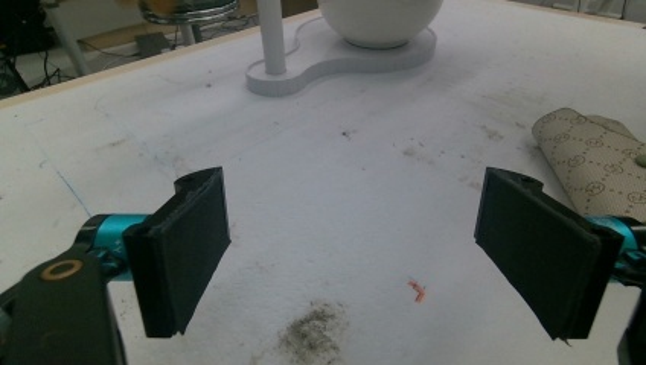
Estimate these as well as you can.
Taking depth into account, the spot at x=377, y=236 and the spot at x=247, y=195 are 9 cm apart.
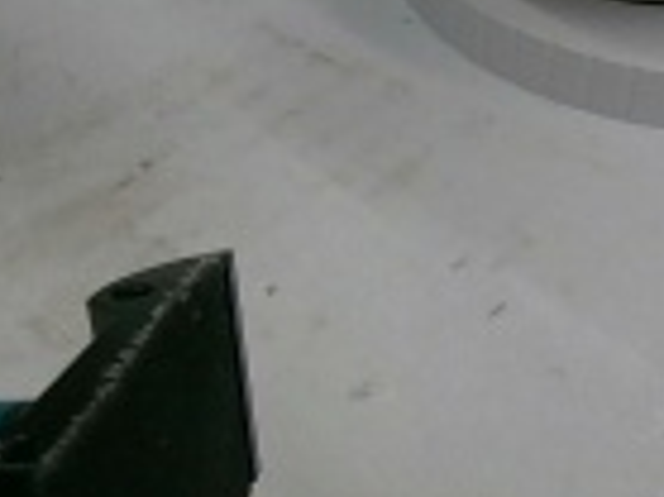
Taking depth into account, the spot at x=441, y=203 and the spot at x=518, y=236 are 2 cm apart.
